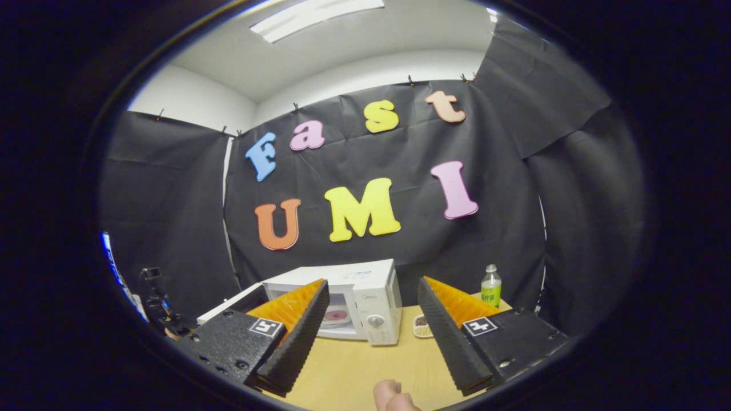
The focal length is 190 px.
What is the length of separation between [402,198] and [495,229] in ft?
1.605

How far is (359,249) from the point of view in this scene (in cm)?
86.6

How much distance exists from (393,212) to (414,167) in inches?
10.47

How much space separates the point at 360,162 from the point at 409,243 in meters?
0.513

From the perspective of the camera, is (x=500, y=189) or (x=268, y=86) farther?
(x=268, y=86)

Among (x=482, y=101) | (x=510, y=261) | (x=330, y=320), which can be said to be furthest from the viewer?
(x=482, y=101)

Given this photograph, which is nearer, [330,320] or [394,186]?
[330,320]

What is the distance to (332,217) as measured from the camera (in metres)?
0.919

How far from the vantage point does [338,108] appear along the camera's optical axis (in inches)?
38.93

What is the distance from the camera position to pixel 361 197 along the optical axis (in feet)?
2.963

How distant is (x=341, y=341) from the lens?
1.437 feet

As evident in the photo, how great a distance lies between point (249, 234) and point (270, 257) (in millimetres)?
197

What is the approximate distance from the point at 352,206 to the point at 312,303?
80.6cm

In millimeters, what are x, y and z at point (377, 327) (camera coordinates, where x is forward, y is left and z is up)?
(383, -23, -356)

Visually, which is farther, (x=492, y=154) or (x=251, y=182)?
(x=251, y=182)

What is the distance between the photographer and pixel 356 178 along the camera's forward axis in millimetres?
923

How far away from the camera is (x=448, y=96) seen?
832 millimetres

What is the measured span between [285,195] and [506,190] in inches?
45.33

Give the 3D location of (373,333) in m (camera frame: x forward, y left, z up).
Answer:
(0.385, -0.013, -0.384)

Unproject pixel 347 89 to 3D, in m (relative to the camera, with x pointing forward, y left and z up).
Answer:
(1.163, 0.165, 1.062)

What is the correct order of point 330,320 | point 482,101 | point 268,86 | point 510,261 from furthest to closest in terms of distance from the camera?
1. point 268,86
2. point 482,101
3. point 510,261
4. point 330,320

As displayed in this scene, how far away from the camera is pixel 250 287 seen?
1.576 feet

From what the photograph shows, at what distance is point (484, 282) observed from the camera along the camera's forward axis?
0.404 m
